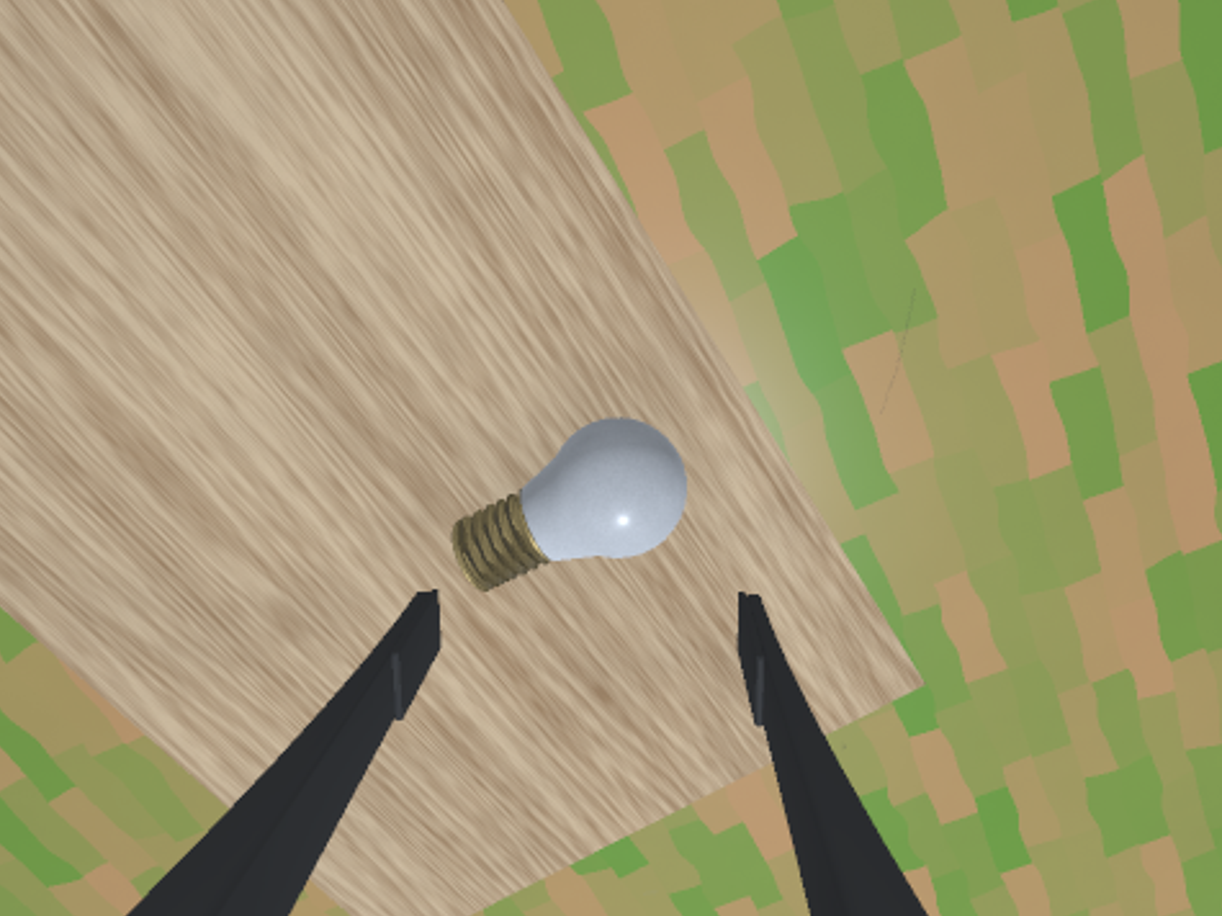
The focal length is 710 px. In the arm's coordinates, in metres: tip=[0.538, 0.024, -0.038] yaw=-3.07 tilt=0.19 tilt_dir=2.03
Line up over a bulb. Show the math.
Bulb: at (580, 505)
Going straight down, the gripper lands at: (589, 481)
Gap right in the image ≈ -0.003 m
Gap up in the image ≈ -0.007 m
Image right, in the arm's axes = (cos(yaw), sin(yaw)) = (cos(-3.07), sin(-3.07)) = (-0.997, -0.072)
Image up, in the arm's axes = (-sin(yaw), cos(yaw)) = (0.072, -0.997)
Move = gap right · image right + gap up · image up = -0.003 · (-0.997, -0.072) + (-0.007) · (0.072, -0.997) = (0.002, 0.007) m
New position = tip + move = (0.538, 0.024) + (0.002, 0.007) = (0.540, 0.031) m
Length of the move = √(0.002² + 0.007²) = 0.007 m
Lined up to begin with (within 0.02 m)? 0.007 < 0.02, so yes
